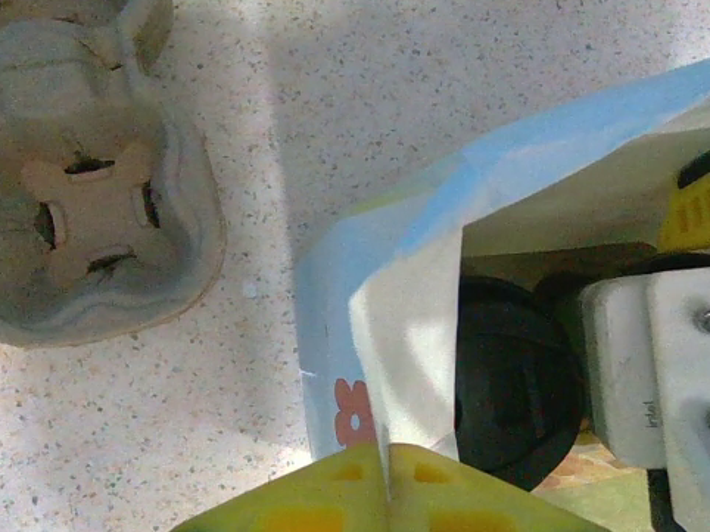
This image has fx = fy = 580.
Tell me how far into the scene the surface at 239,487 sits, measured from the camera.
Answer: 0.312 m.
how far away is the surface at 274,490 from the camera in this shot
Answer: 0.074 m.
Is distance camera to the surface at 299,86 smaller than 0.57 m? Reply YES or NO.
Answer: YES.
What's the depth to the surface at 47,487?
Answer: 0.297 m.
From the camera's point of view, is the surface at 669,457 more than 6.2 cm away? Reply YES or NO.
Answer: YES.
